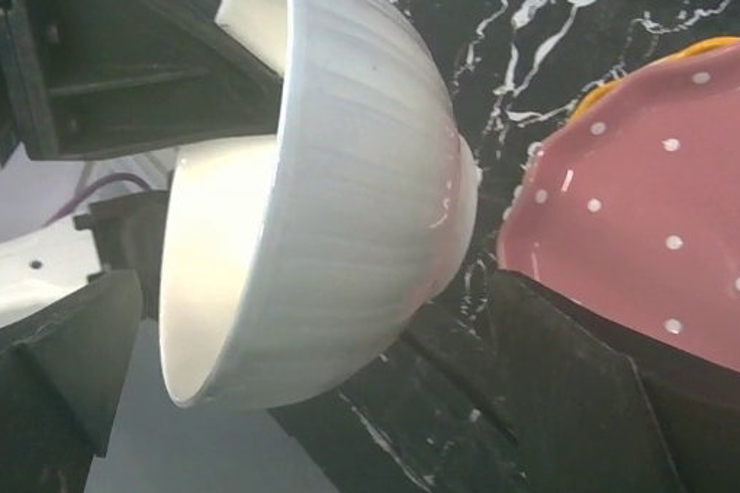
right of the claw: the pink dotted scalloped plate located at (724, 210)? yes
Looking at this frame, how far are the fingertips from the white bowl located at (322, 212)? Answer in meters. 0.039 m
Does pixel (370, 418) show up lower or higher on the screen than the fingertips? lower
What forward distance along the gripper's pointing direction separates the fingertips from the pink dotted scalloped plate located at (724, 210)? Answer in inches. 3.3 in
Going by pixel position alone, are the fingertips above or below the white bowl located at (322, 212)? below
